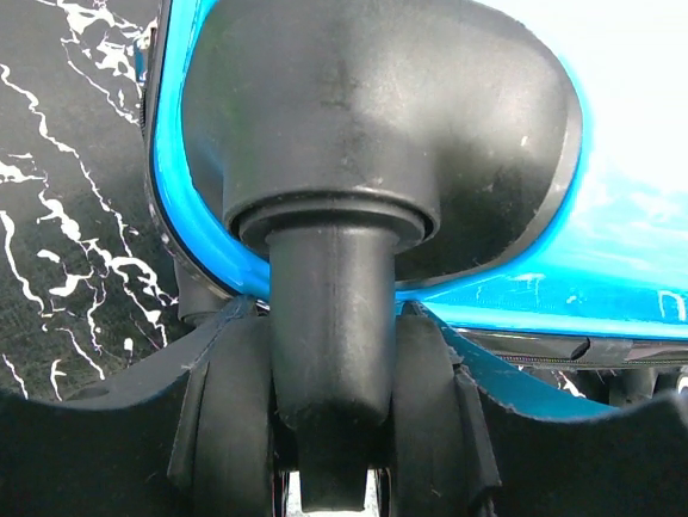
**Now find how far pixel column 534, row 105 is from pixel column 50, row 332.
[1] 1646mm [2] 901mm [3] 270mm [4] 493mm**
[3] 270mm

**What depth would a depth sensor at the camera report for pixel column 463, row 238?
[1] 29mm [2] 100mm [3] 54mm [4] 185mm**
[2] 100mm

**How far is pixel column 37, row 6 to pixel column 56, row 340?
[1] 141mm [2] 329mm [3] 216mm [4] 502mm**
[3] 216mm

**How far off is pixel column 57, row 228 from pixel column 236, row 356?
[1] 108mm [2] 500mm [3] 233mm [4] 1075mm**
[3] 233mm

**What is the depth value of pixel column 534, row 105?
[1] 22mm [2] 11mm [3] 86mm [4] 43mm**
[3] 86mm

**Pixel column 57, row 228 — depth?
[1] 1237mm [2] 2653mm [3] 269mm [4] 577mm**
[3] 269mm

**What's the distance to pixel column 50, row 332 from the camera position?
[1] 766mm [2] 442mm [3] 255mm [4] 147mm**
[3] 255mm

